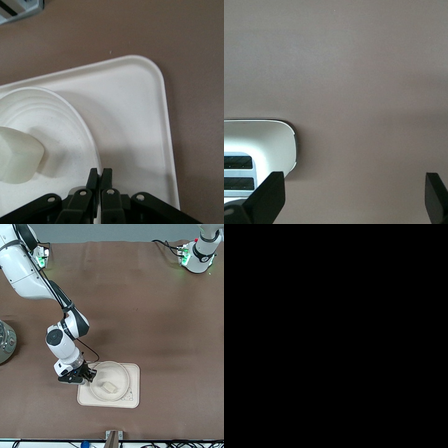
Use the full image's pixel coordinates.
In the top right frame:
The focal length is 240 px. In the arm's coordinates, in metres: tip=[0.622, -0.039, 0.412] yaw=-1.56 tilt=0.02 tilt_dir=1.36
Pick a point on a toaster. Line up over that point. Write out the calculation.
Toaster: pixel (235, 160)
Where the gripper would land: (369, 107)
Offset right in the picture: about -0.272 m
Offset up in the picture: about -0.089 m
Picture right, in the arm's axes = (cos(yaw), sin(yaw)) = (cos(-1.56), sin(-1.56)) = (0.011, -1.000)
Picture up, in the arm's axes = (-sin(yaw), cos(yaw)) = (1.000, 0.011)
Move = offset right * picture right + offset up * picture up = -0.272 * (0.011, -1.000) + (-0.089) * (1.000, 0.011) = (-0.092, 0.271) m
Target = tip + move = (0.622, -0.039) + (-0.092, 0.271) = (0.530, 0.232) m
Length of the move = sqrt((-0.092)^2 + 0.271^2) = 0.286 m
Lined up to begin with (within 0.02 m)? 0.286 >= 0.02, so no
